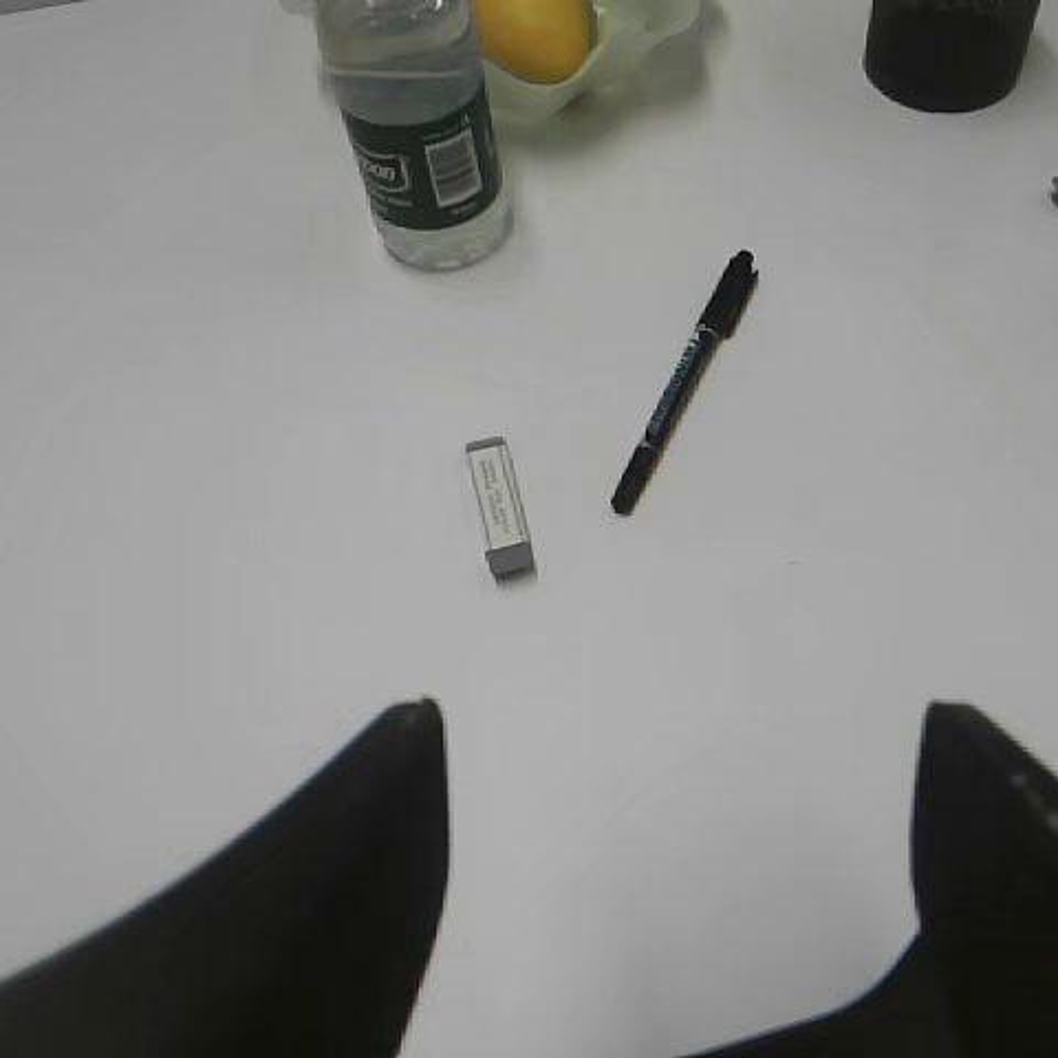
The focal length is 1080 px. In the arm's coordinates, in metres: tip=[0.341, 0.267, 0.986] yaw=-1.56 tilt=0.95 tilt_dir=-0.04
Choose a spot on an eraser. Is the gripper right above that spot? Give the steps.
Eraser: pixel (488, 457)
Going straight down, the gripper lands at: (621, 1051)
Offset right in the image ~ -0.054 m
Offset up in the image ~ 0.192 m
Image right, in the arm's axes = (cos(yaw), sin(yaw)) = (cos(-1.56), sin(-1.56)) = (0.011, -1.000)
Image up, in the arm's axes = (-sin(yaw), cos(yaw)) = (1.000, 0.011)
Move = offset right * image right + offset up * image up = -0.054 * (0.011, -1.000) + 0.192 * (1.000, 0.011) = (0.191, 0.056) m
Target = tip + move = (0.341, 0.267) + (0.191, 0.056) = (0.532, 0.323) m
Distance to move = sqrt(0.191**2 + 0.056**2) = 0.199 m
Lined up (within 0.02 m)? 0.199 >= 0.02, so no
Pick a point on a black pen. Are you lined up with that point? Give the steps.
Black pen: pixel (724, 309)
Going straight down, the gripper lands at: (621, 1051)
Offset right in the image ~ 0.033 m
Offset up in the image ~ 0.264 m
Image right, in the arm's axes = (cos(yaw), sin(yaw)) = (cos(-1.56), sin(-1.56)) = (0.011, -1.000)
Image up, in the arm's axes = (-sin(yaw), cos(yaw)) = (1.000, 0.011)
Move = offset right * image right + offset up * image up = 0.033 * (0.011, -1.000) + 0.264 * (1.000, 0.011) = (0.264, -0.030) m
Target = tip + move = (0.341, 0.267) + (0.264, -0.030) = (0.605, 0.237) m
Distance to move = sqrt(0.264**2 + (-0.030)**2) = 0.266 m
Lined up (within 0.02 m)? 0.266 >= 0.02, so no
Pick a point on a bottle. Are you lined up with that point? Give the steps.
Bottle: pixel (404, 71)
Going straight down, the gripper lands at: (621, 1051)
Offset right in the image ~ -0.089 m
Offset up in the image ~ 0.303 m
Image right, in the arm's axes = (cos(yaw), sin(yaw)) = (cos(-1.56), sin(-1.56)) = (0.011, -1.000)
Image up, in the arm's axes = (-sin(yaw), cos(yaw)) = (1.000, 0.011)
Move = offset right * image right + offset up * image up = -0.089 * (0.011, -1.000) + 0.303 * (1.000, 0.011) = (0.302, 0.092) m
Target = tip + move = (0.341, 0.267) + (0.302, 0.092) = (0.643, 0.359) m
Distance to move = sqrt(0.302**2 + 0.092**2) = 0.316 m
Lined up (within 0.02 m)? 0.316 >= 0.02, so no
